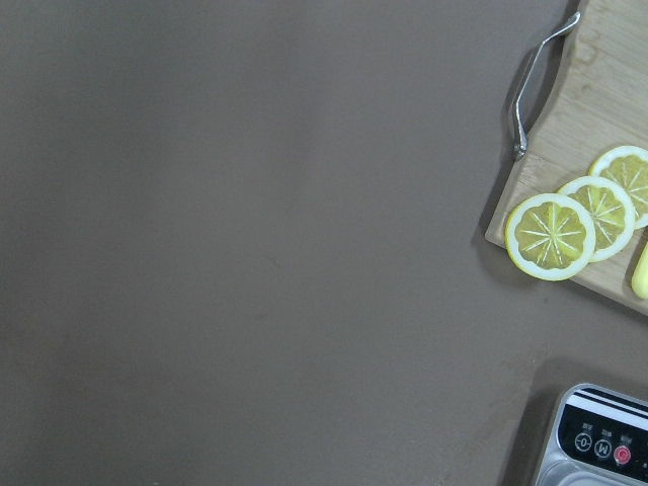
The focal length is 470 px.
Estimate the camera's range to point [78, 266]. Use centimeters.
about 30.4 cm
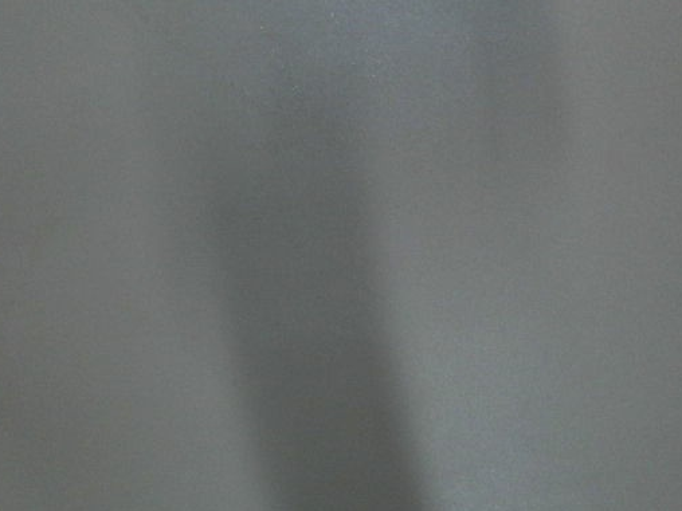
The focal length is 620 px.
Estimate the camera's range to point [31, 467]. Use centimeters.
about 41.0 cm
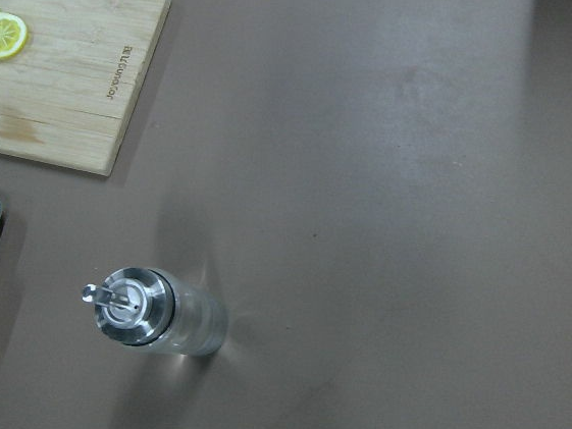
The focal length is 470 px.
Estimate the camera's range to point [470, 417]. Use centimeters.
about 42.1 cm
